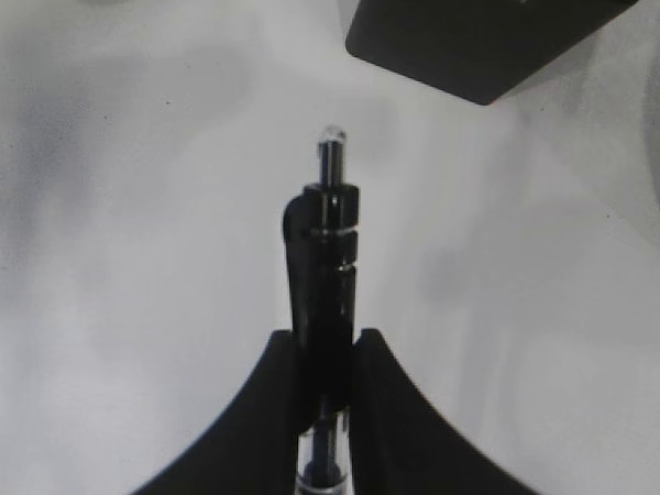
true distance the point at (573,105) to the black pen holder at (487,33) - 90 millimeters.
camera range to the black pen holder at (487,33) - 190 millimeters.
distance camera to the point at (573,105) - 256 millimeters.
